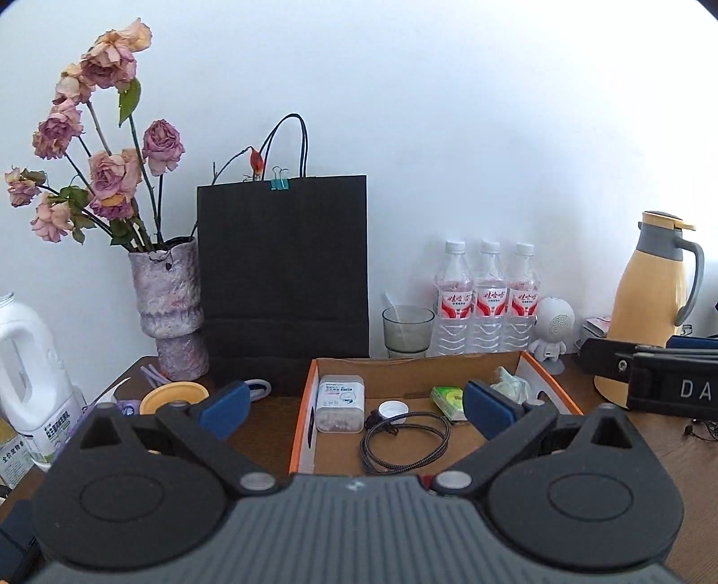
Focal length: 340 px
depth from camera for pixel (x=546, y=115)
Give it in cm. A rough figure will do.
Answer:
47 centimetres.
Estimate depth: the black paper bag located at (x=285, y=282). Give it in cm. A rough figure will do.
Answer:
47 centimetres.
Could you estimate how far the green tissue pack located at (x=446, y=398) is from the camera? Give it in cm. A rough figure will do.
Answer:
45 centimetres.
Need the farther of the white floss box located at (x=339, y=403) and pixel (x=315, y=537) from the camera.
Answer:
The white floss box located at (x=339, y=403).
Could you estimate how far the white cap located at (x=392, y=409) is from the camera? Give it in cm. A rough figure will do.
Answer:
45 centimetres.
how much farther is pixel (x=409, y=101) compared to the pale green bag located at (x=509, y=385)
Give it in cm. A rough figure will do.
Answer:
6 centimetres.
